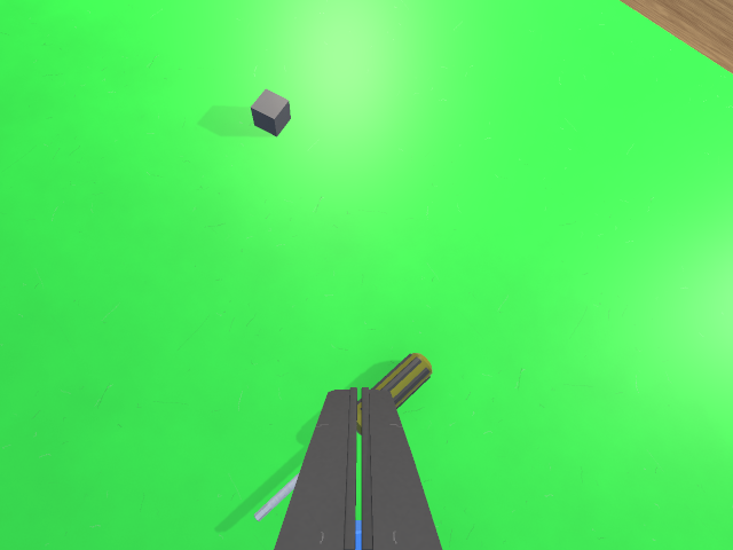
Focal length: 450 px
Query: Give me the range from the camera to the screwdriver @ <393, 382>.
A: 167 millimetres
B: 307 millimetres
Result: B
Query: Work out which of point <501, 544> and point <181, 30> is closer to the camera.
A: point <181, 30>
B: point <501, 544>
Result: B
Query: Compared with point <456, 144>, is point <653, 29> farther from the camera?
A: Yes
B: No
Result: A
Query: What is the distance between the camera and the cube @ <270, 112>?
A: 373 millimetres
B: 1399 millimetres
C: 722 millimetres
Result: A
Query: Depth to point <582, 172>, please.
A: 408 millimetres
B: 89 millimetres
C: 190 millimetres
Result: A
